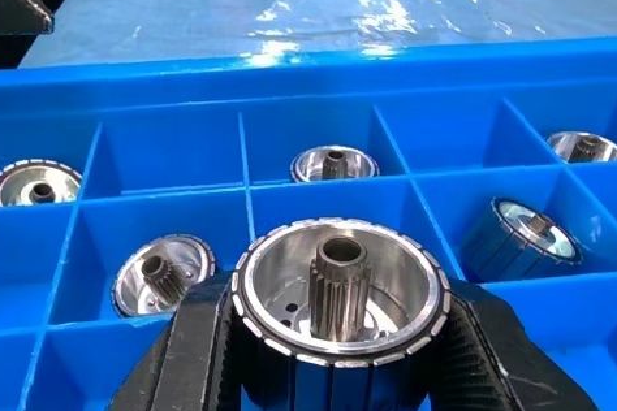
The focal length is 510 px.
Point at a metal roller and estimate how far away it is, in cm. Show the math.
Pixel: (342, 302)
Edges: (244, 330), (440, 330)
Span in the image = 440 - 244 = 196 px
True span ~ 2.9 cm
Depth = focal length * true span / span in the image = 510 * 2.9 / 196 = 7.5 cm
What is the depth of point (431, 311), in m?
0.078
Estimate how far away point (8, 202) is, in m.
0.175
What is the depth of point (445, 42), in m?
0.368
